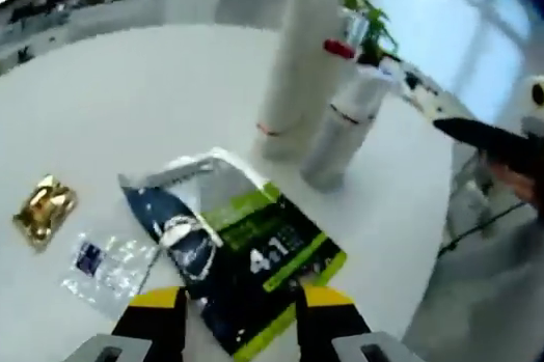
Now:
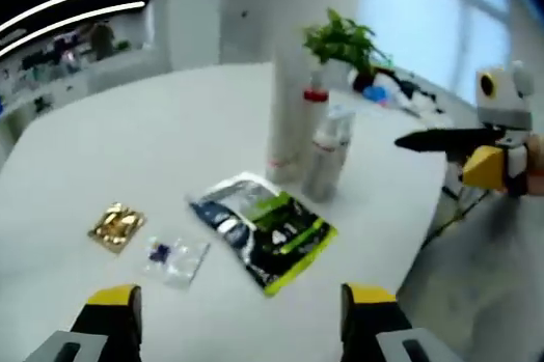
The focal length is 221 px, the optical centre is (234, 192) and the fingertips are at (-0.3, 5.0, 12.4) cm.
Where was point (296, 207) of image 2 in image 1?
[288, 211]
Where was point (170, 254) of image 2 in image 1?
[101, 262]
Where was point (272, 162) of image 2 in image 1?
[266, 128]
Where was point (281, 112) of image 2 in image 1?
[292, 60]
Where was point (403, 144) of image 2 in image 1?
[442, 127]
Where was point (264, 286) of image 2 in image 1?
[231, 348]
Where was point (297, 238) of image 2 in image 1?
[288, 264]
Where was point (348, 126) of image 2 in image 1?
[381, 95]
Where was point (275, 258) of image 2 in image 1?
[253, 300]
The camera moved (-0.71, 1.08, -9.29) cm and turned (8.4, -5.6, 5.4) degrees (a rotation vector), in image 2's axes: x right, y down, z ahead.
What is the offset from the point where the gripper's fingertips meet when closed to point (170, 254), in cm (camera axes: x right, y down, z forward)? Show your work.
In image 1: (101, 262)
Lens distortion: too large to triangulate
Estimated depth ~ 22.1 cm
Right of the camera ~ -6.7 cm
Down from the camera ~ 6.5 cm
From the fingertips = (right, down, depth) - fingertips = (-6.7, 6.5, 22.1) - (-0.3, 5.0, 12.4) = (-6.4, 1.5, 9.7) cm
Is that point where the fingertips would close? no
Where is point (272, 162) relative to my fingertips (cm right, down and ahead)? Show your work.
In image 1: (266, 128)
Lens distortion: small
With the camera's turn undone = (266, 128) rotated by (-8.4, 5.6, -5.4) degrees = (282, 157)
Parallax in x = 282 - 272 = 10 px
Pixels from centre = 282 - 234 = 48 px
Depth = (focal length * move right - pixels from centre * move ahead) / parallax = (221 * (-0.71) - 48 * (-9.29)) / 10 = (-156.91 - (-445.92)) / 10 = 289.01 / 10 = 28.9 cm
Right of the camera ~ 5.1 cm
Down from the camera ~ -4.1 cm
From the fingertips = (right, down, depth) - fingertips = (5.1, -4.1, 28.9) - (-0.3, 5.0, 12.4) = (5.4, -9.1, 16.5) cm
Is that point where the fingertips would close? no
